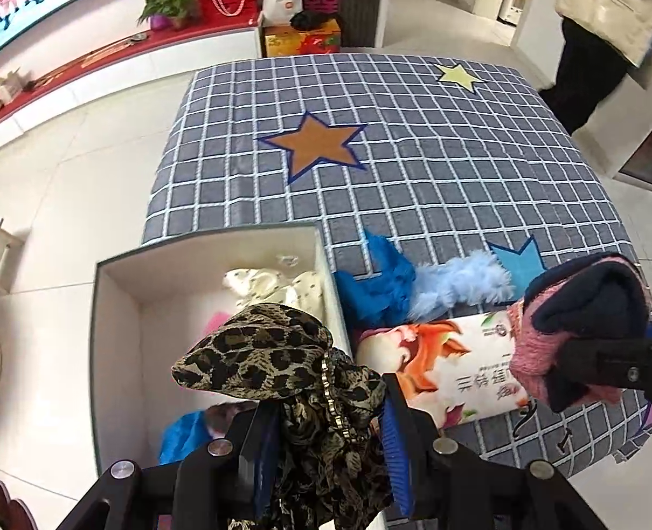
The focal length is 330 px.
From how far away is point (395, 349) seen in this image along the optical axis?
0.256 m

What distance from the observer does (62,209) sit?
111.4 centimetres

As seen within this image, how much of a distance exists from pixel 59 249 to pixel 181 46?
1118 mm

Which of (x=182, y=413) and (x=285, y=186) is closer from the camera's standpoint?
(x=182, y=413)

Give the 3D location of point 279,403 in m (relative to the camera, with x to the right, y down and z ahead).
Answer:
(-0.014, 0.042, 0.094)

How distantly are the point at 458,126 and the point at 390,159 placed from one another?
166 millimetres

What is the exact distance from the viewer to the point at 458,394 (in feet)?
0.775

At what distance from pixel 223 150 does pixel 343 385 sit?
42.4 cm

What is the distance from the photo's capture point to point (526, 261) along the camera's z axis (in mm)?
374

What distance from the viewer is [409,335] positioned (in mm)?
263

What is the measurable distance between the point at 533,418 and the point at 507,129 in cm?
48.3

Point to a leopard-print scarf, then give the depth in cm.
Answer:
(279, 359), 9.7 cm

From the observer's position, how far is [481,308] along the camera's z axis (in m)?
0.342

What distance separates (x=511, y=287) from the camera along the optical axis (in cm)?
30.6

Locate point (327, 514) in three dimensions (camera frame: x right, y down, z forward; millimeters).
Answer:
(0, 88, 94)

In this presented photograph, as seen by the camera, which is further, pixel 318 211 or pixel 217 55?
pixel 217 55

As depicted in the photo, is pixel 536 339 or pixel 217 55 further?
pixel 217 55

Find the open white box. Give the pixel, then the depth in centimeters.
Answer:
(118,310), 27.0 centimeters

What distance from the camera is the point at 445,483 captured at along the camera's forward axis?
0.201 feet
